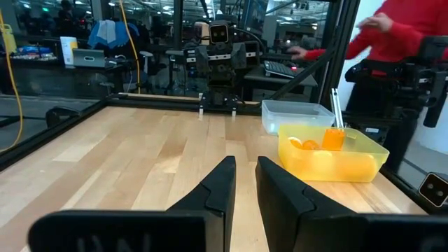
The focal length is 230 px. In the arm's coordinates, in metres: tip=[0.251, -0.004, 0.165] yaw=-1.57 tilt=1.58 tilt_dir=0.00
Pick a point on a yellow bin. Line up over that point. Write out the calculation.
Yellow bin: pixel (307, 162)
Where the gripper would land: below the picture
Gap right in the picture ≈ 0.148 m
Gap up in the picture ≈ 0.268 m
Picture right, in the arm's axes = (cos(yaw), sin(yaw)) = (cos(-1.57), sin(-1.57)) = (0.001, -1.000)
Picture up, in the arm's axes = (-sin(yaw), cos(yaw)) = (1.000, 0.001)
Move = gap right * picture right + gap up * picture up = 0.148 * (0.001, -1.000) + 0.268 * (1.000, 0.001) = (0.268, -0.148) m
Target = tip + move = (0.251, -0.004) + (0.268, -0.148) = (0.519, -0.152) m
Length of the move = sqrt(0.268^2 + (-0.148)^2) = 0.306 m
Lined up before the move (within 0.02 m)? 0.306 >= 0.02, so no
